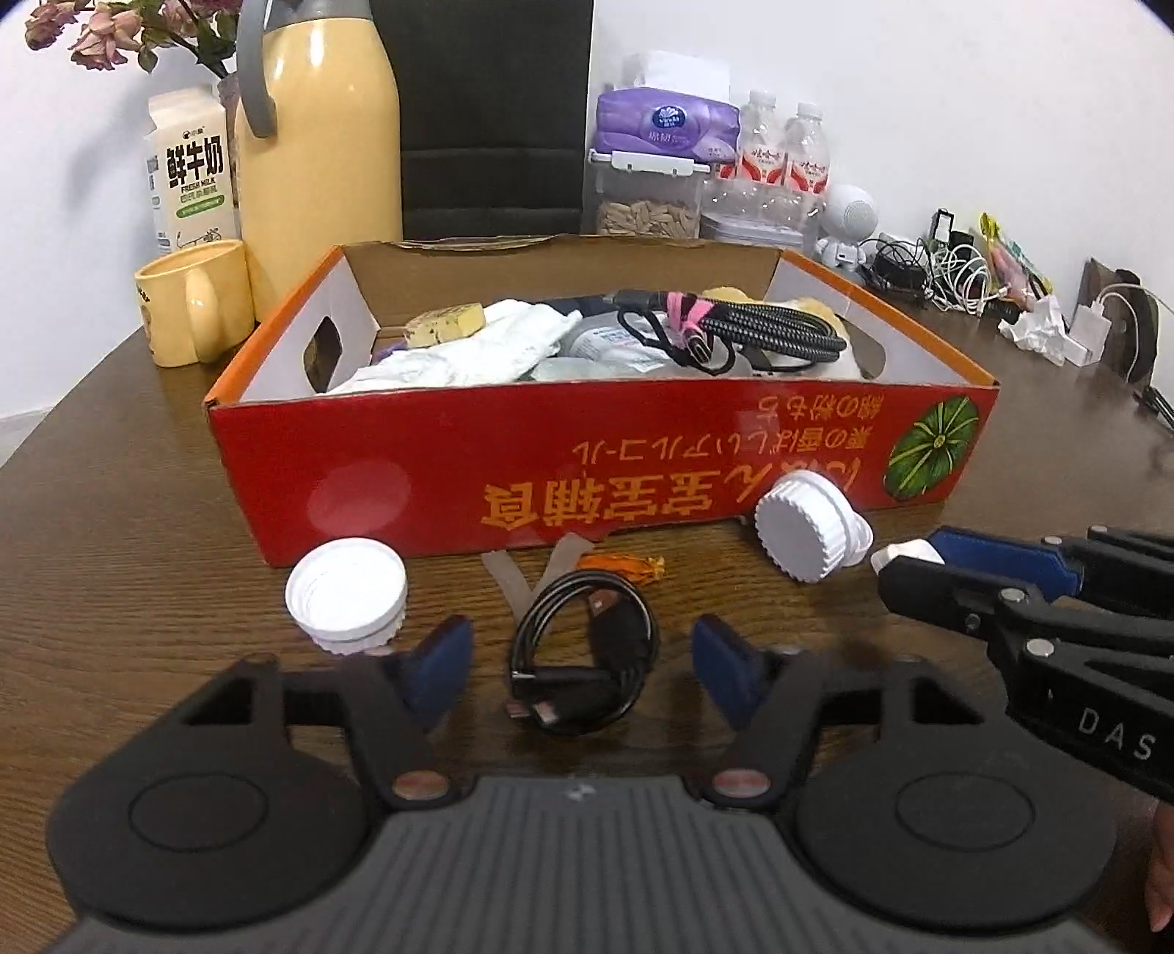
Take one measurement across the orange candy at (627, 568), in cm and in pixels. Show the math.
Real size: about 3.1 cm
Edges: (576, 563), (664, 573)
Size in the image = sqrt((664 - 576)^2 + (573 - 563)^2) = 89 px
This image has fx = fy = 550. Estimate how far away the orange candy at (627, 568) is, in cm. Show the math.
Distance = focal length * real size / size in the image = 550 * 3.1 / 89 = 19.2 cm
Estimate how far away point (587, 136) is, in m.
0.469
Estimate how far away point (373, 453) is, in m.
0.160
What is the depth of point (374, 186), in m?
0.355
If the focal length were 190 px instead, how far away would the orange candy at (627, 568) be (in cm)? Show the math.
Distance = focal length * real size / size in the image = 190 * 3.1 / 89 = 6.6 cm
